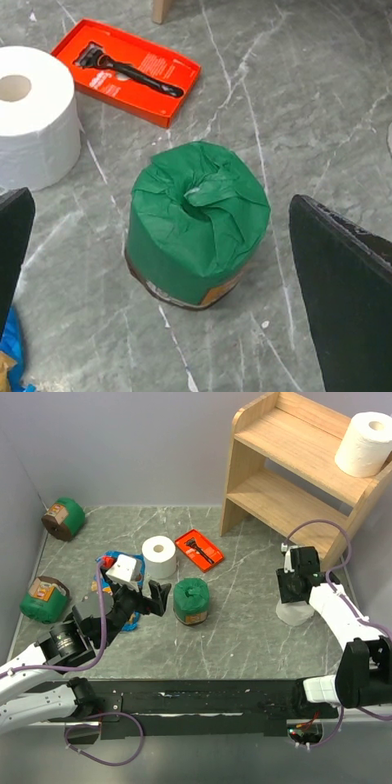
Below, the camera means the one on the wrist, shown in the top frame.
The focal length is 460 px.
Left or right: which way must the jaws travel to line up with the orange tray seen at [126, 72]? Left
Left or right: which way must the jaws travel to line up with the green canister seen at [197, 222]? Right
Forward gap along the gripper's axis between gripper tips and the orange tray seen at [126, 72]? 35.3 cm
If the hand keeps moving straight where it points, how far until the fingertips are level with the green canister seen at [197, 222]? 10.2 cm
